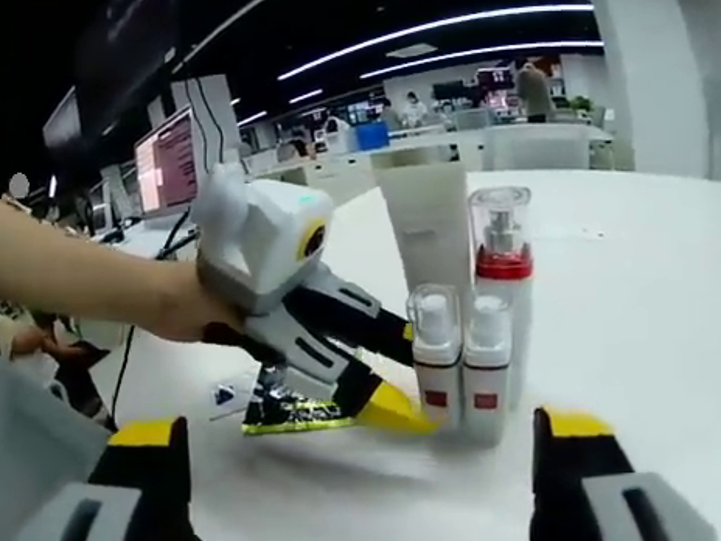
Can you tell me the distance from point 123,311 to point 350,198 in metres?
2.826

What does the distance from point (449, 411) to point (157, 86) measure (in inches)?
26.78

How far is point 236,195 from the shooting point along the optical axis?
6.22 inches

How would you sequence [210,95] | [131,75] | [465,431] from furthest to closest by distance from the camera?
[210,95] → [131,75] → [465,431]

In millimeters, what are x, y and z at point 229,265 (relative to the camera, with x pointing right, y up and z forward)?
(-72, 3, 170)

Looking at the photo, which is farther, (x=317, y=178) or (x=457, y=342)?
(x=317, y=178)

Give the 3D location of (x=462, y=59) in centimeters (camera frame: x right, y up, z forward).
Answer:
(172.0, 356.0, 448.7)

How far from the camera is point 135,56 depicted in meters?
0.396

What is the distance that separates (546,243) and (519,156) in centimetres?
78.9

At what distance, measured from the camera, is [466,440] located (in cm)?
21.1

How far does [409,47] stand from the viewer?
455.1 cm

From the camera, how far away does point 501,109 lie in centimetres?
402.2

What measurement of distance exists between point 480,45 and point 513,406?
5942mm

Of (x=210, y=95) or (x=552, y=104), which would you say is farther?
(x=210, y=95)

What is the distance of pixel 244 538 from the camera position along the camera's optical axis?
16.2 cm

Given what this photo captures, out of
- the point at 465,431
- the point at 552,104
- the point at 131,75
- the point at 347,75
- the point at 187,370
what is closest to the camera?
the point at 465,431

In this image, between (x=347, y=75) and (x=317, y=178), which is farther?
(x=347, y=75)

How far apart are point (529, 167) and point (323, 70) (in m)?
4.983

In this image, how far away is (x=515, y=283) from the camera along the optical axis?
0.594 ft

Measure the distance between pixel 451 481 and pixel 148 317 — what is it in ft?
0.779

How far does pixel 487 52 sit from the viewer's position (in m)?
4.317

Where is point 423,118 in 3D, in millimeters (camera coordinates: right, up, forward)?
(989, 2383, 4677)

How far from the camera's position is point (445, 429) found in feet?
0.675
